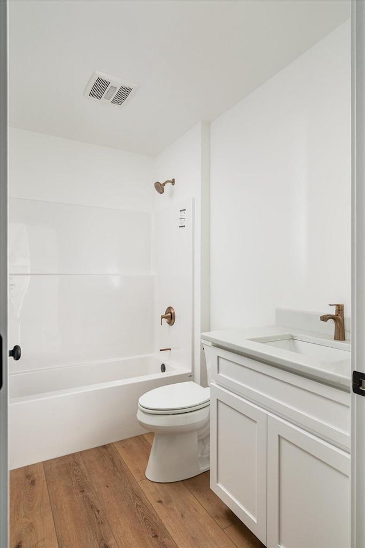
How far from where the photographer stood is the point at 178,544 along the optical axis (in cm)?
146

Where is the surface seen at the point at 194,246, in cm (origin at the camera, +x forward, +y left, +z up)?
(275, -10, 23)

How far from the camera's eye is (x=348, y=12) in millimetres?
1556

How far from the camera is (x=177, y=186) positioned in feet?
9.91

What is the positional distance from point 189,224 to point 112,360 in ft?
4.86

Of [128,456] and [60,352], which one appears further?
[60,352]

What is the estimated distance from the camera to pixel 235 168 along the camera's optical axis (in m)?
2.40

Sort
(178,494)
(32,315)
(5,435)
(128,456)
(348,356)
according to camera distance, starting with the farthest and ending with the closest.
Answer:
(32,315), (128,456), (178,494), (348,356), (5,435)

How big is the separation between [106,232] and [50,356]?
125cm

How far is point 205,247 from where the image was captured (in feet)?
8.80

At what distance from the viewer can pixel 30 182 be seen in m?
2.80

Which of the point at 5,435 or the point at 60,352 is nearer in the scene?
the point at 5,435

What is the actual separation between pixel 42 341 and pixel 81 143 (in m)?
1.84

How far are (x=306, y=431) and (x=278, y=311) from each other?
2.97 ft

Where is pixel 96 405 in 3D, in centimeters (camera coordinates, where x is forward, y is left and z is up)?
(238, 63, -97)

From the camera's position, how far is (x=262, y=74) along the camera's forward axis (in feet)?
6.67

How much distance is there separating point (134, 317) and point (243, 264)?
1429mm

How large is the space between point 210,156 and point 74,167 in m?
1.27

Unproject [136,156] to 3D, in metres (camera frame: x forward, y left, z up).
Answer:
(3.33, 0.47, 1.21)

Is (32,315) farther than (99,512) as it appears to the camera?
Yes

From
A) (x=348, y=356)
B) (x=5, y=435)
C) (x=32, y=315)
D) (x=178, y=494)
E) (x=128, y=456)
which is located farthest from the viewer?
(x=32, y=315)

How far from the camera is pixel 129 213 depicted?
129 inches

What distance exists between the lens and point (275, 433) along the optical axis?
124 cm
